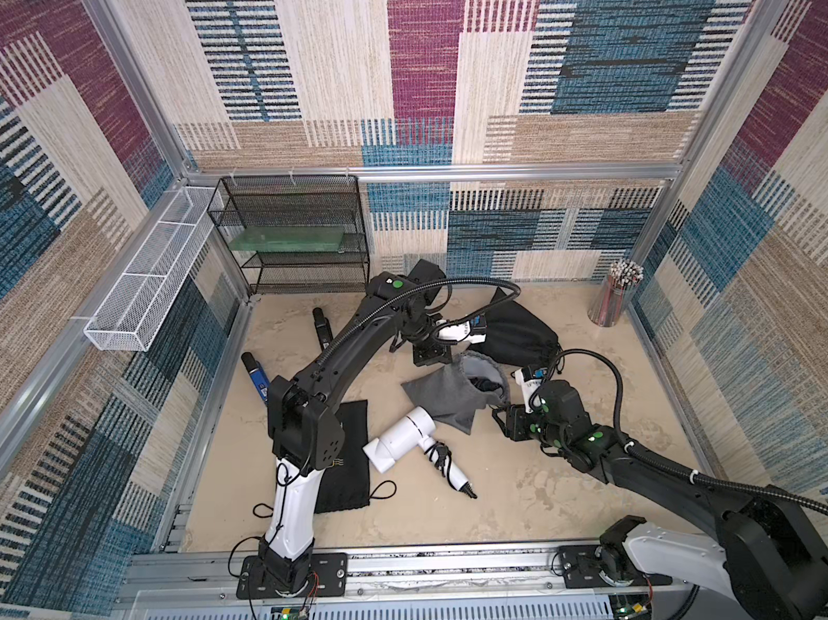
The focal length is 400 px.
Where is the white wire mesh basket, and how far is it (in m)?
(131, 313), 0.720 m
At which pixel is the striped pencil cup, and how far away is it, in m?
(606, 310), 1.088 m
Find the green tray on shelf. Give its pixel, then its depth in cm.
(260, 239), 100.6 cm
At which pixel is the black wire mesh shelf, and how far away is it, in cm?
(285, 234), 108.9 cm
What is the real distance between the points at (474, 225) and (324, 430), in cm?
78.5
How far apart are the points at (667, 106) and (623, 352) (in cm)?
59.6
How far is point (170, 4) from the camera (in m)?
0.707
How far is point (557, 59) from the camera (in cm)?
78.4
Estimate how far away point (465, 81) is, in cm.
81.3
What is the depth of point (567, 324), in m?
1.143
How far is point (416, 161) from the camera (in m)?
0.958
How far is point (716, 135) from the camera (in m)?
0.876
